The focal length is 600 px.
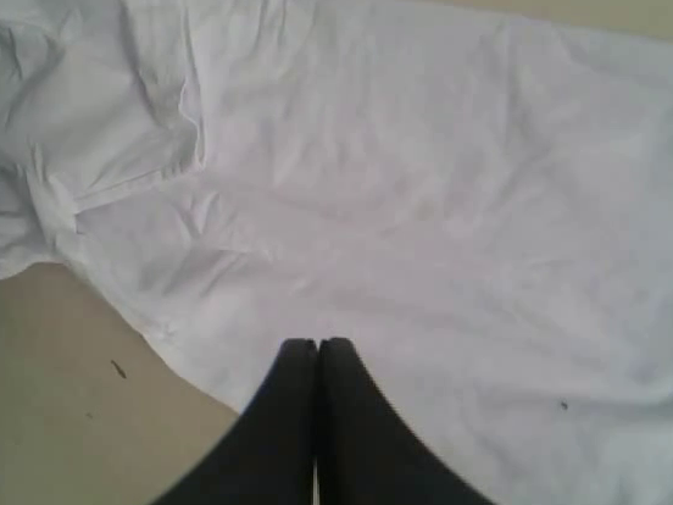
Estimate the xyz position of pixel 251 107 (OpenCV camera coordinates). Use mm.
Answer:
(-49, -83, 340)

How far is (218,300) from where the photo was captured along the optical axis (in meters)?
0.331

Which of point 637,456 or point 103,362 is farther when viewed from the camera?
point 103,362

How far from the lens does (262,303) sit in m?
0.325

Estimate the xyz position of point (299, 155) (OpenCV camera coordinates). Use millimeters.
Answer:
(-21, -54, 330)

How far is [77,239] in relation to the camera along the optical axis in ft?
1.099

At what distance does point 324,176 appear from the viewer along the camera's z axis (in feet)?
1.063

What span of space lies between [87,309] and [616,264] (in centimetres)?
29.2

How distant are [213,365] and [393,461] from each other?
0.873 feet

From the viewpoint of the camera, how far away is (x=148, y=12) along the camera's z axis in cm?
35.3

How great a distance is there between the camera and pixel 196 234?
1.113ft

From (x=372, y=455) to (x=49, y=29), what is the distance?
37.8cm

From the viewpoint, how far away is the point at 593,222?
0.284m

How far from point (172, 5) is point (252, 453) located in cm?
33.7

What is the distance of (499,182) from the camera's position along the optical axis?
298 millimetres

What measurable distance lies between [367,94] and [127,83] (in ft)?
0.477

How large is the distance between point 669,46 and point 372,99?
0.142m

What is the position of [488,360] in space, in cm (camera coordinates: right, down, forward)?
(7.1, 5.0, 29.0)

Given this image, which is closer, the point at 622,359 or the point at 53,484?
the point at 622,359

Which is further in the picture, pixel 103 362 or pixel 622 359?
pixel 103 362

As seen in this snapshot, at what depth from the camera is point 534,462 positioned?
280 millimetres
